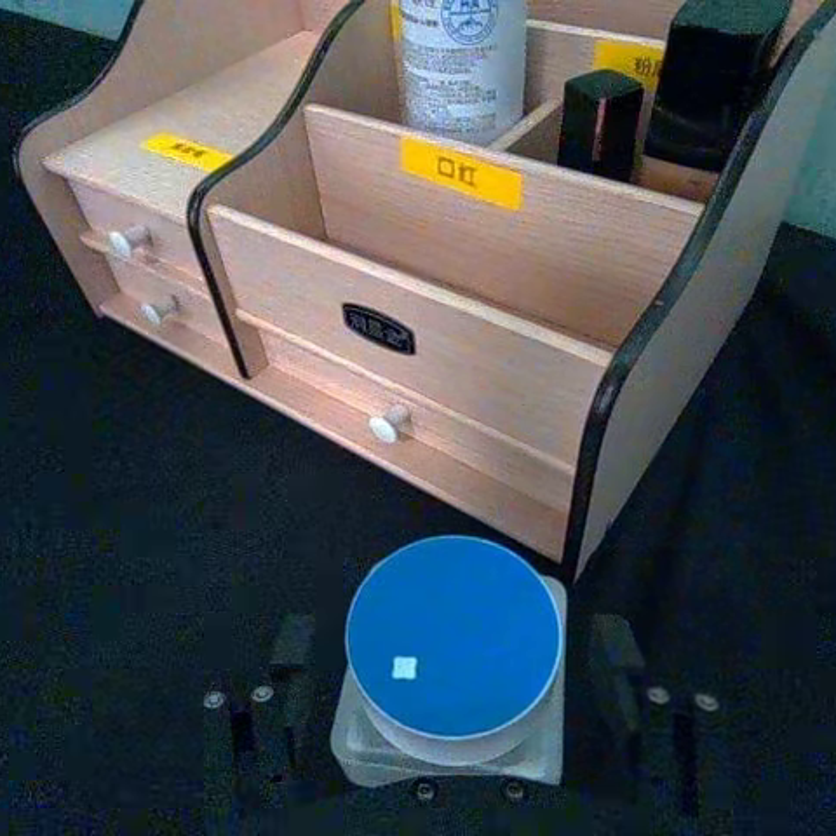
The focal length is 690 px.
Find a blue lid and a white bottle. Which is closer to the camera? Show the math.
Blue lid: at (451, 631), depth ≈ 16.8 cm
White bottle: at (464, 44), depth ≈ 22.5 cm
Compare the depths: 16.8 < 22.5
Answer: blue lid
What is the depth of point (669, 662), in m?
0.214
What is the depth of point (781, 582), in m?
0.227
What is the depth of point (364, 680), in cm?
16.1
